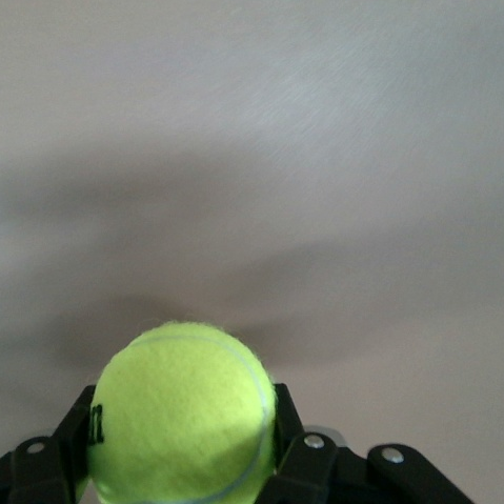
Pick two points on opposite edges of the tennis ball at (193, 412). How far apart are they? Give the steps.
Real span ≈ 5.8 cm
Edge pixels: (92, 412), (274, 412)
Apparent span = 274 - 92 = 182 px
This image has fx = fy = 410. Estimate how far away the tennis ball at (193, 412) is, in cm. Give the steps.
Distance from the camera = focal length · real span / apparent span = 410 · 5.8 / 182 = 13.1 cm
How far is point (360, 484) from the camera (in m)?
0.101
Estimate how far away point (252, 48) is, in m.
0.179
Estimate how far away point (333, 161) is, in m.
0.191
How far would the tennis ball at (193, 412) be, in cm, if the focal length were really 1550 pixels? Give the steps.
Distance from the camera = focal length · real span / apparent span = 1550 · 5.8 / 182 = 49.4 cm
